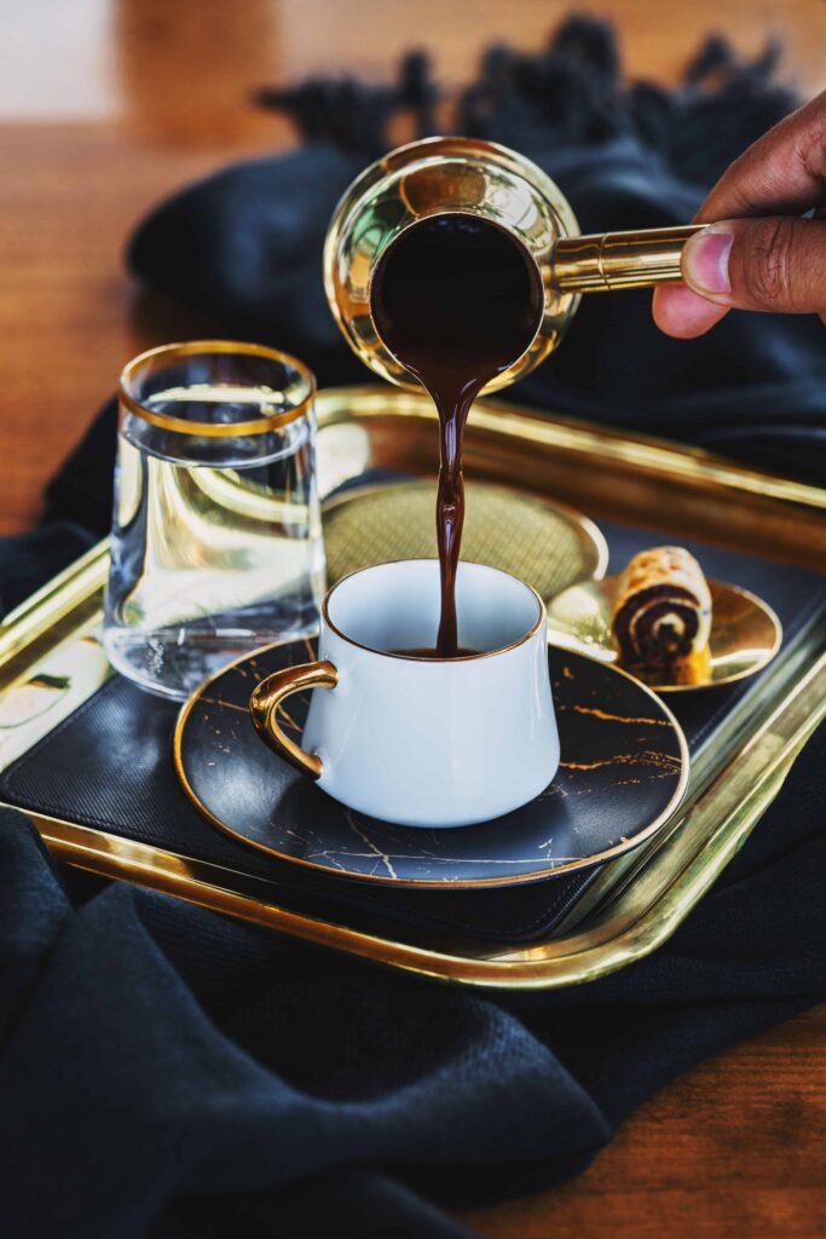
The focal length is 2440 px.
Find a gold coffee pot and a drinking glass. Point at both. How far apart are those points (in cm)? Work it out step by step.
Gold coffee pot: at (492, 201), depth: about 65.7 cm
Drinking glass: at (211, 512), depth: about 67.6 cm
Difference across the image: about 11.3 cm
Depth difference = 67.6 - 65.7 = 1.9 cm
Straight-line distance = sqrt(difference across the image^2 + depth difference^2) = sqrt(11.3^2 + 1.9^2) = 11.5 cm
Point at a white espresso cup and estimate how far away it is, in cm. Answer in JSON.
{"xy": [423, 701], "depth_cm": 58.3}
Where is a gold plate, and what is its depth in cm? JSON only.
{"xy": [483, 540], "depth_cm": 75.2}
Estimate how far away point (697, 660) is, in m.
0.690
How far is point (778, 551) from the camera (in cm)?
76.9
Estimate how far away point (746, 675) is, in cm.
68.1
